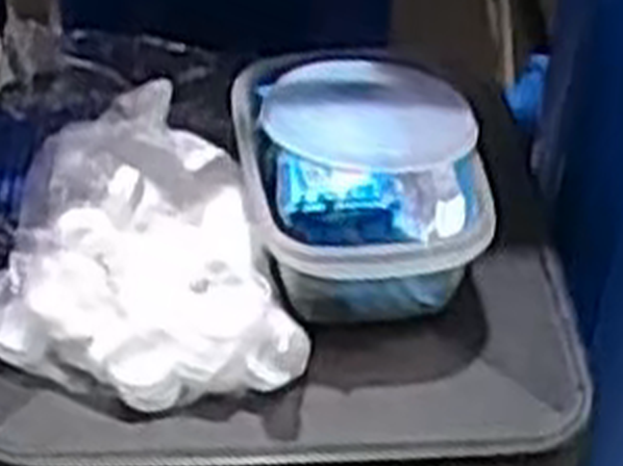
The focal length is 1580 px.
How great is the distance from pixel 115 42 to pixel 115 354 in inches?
10.25

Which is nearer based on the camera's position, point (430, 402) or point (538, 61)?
point (430, 402)

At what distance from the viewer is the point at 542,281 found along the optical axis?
2.810 feet

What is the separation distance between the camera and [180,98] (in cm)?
92.8

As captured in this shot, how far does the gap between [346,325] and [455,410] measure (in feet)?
0.23

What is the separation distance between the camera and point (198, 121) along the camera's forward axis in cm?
91.3

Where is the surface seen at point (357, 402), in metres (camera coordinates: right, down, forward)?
(0.023, 0.085, 0.801)

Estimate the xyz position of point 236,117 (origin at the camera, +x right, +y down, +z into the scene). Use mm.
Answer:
(-42, -65, 885)

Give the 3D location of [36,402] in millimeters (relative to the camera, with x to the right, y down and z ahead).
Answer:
(-139, 86, 796)

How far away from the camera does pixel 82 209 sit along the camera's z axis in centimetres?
83.4

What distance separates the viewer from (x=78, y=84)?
944 mm

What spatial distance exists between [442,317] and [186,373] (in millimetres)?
145

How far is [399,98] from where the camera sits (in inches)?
33.04

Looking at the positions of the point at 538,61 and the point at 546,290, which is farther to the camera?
the point at 538,61

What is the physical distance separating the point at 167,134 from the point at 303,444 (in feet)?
0.68

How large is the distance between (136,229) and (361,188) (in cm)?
11.8

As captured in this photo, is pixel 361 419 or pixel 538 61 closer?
pixel 361 419

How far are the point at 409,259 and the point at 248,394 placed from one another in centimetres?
10.3

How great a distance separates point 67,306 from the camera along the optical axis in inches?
31.36

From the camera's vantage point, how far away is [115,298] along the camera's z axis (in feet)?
2.60

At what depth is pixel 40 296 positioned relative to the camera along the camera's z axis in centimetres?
80.7
